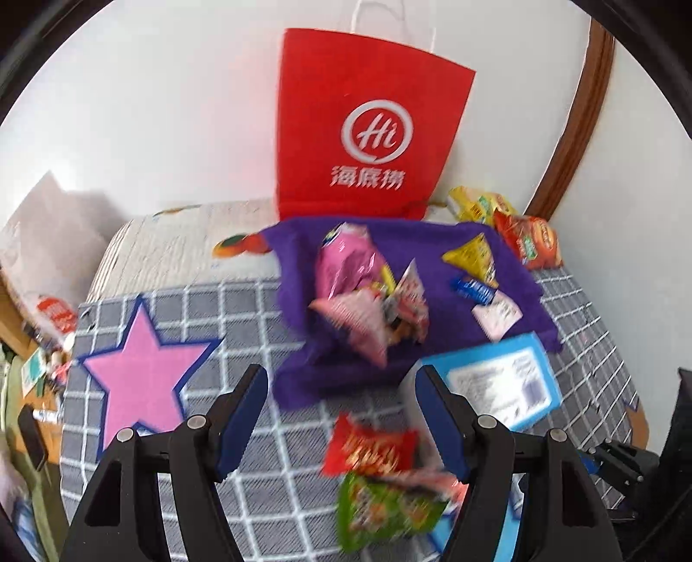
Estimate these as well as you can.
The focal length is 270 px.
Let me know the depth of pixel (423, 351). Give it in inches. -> 10.2 inches
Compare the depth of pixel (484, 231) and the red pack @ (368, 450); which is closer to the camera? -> The red pack @ (368, 450)
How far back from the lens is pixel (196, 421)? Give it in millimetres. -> 70 millimetres
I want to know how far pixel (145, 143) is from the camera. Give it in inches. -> 10.4 inches
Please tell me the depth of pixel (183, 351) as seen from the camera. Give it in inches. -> 8.9 inches
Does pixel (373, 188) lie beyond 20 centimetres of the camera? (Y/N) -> Y
